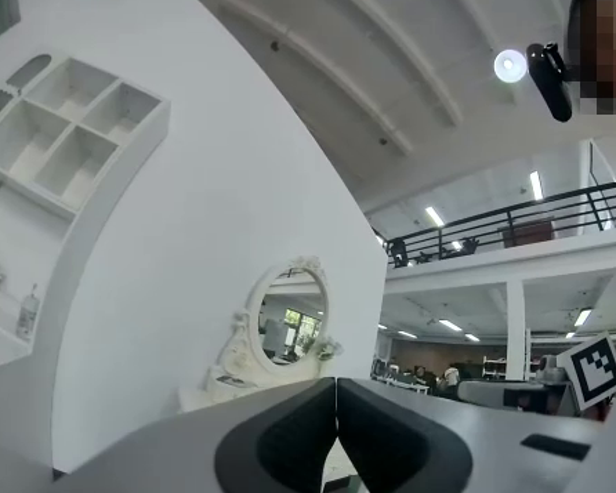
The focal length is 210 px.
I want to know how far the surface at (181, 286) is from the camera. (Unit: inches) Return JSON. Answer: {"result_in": 37.0}
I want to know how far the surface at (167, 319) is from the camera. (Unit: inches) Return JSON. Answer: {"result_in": 34.0}
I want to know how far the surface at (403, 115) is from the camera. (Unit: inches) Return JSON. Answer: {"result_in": 174.4}
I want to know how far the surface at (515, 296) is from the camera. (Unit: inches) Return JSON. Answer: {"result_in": 75.3}
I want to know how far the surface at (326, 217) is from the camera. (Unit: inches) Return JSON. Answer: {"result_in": 60.6}
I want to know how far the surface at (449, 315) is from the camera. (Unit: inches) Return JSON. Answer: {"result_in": 172.3}
